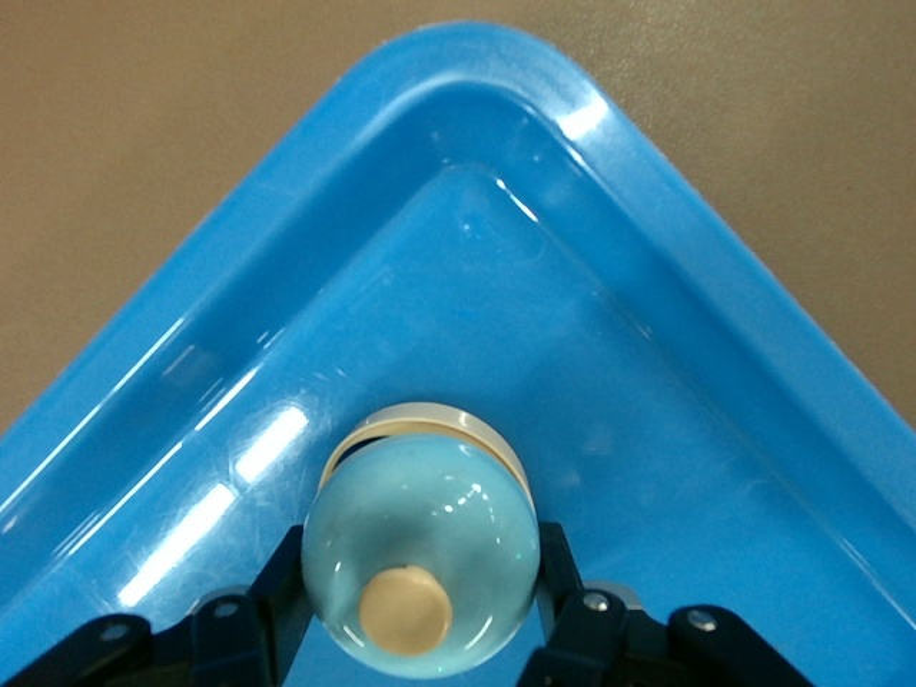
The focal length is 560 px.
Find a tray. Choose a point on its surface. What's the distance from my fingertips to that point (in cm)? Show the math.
Where the fingertips would meet: at (424, 547), depth ≈ 16.4 cm
Tray: at (465, 236), depth ≈ 14.9 cm
Ahead = object depth - fingertip depth = 14.9 - 16.4 = -1.5 cm
Right of the fingertips ≈ 1.2 cm
Down from the fingertips ≈ -8.9 cm
Distance = sqrt(ahead^2 + right^2 + down^2) = sqrt((-1.5)^2 + 1.2^2 + (-8.9)^2) = 9.1 cm
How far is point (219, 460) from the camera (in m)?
0.159
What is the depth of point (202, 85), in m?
0.151
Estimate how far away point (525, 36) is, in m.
0.116
